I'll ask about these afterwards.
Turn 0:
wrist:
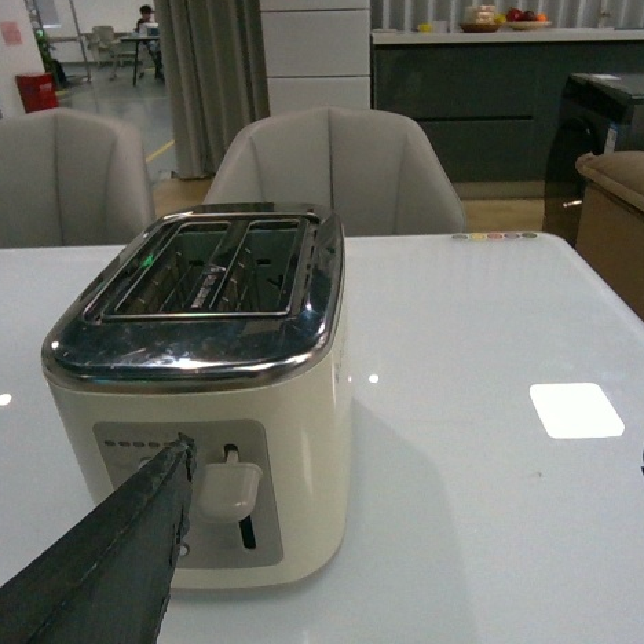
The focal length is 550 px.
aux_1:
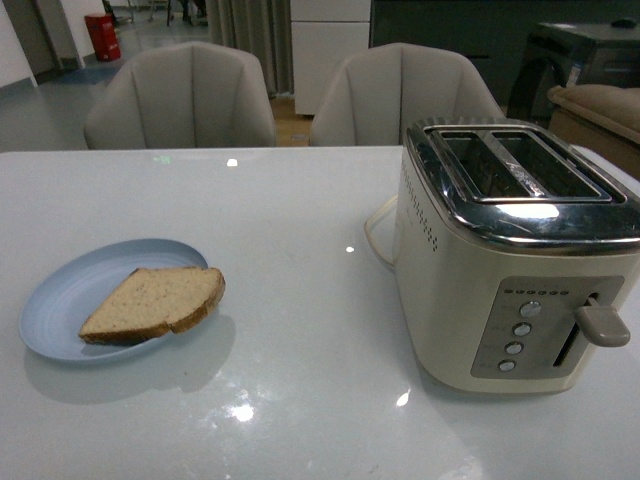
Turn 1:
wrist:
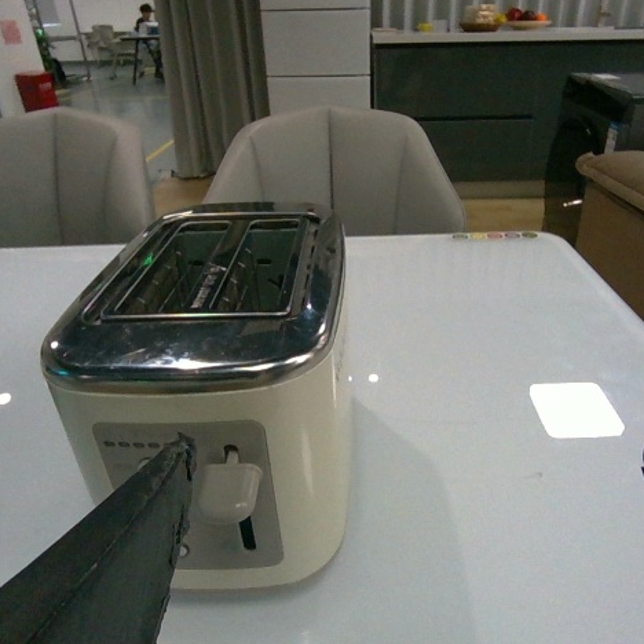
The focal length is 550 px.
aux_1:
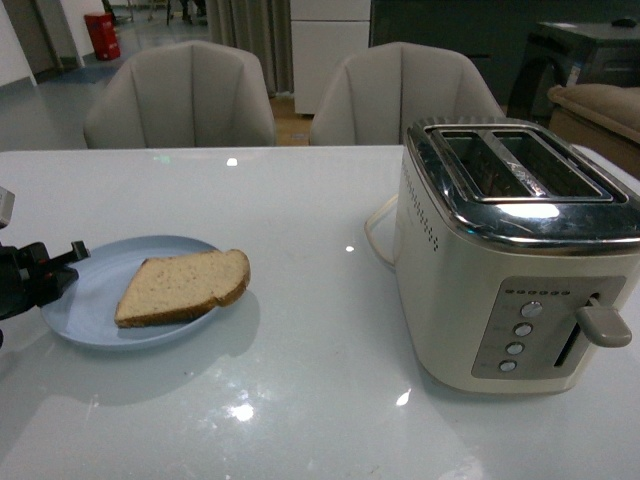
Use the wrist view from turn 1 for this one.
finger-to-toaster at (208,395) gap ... 16.6 centimeters
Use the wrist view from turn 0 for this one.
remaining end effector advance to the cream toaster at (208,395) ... 12.3 centimeters
